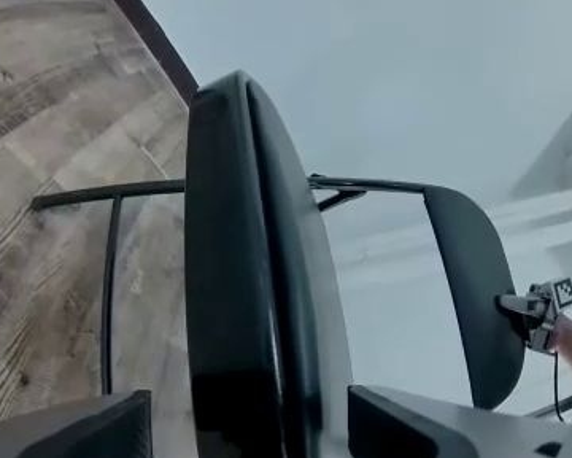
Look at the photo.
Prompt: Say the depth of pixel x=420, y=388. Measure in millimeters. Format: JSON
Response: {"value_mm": 803}

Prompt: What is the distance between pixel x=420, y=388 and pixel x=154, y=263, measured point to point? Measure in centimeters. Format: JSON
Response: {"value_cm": 109.8}

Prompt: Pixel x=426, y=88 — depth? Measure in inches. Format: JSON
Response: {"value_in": 38.7}

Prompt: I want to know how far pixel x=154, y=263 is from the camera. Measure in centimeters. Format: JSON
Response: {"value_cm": 54.6}

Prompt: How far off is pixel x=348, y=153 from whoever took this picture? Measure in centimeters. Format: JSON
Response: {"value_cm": 121.4}

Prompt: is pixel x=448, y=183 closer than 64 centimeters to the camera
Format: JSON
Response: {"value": false}

